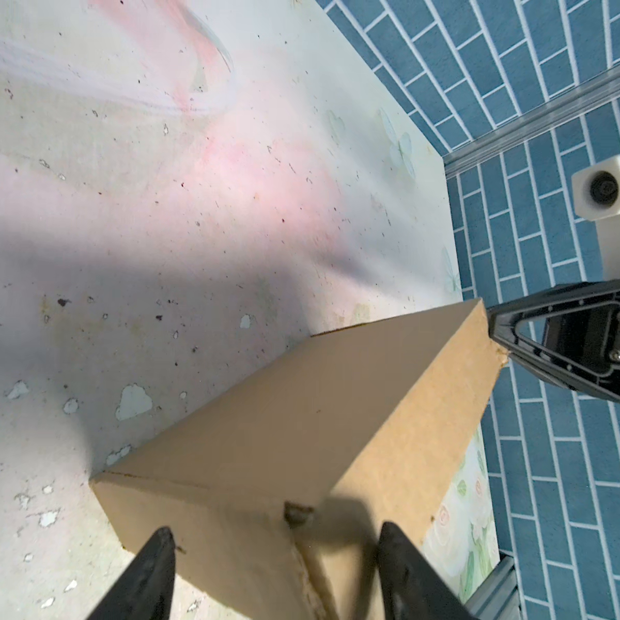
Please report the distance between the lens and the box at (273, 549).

8.4 cm

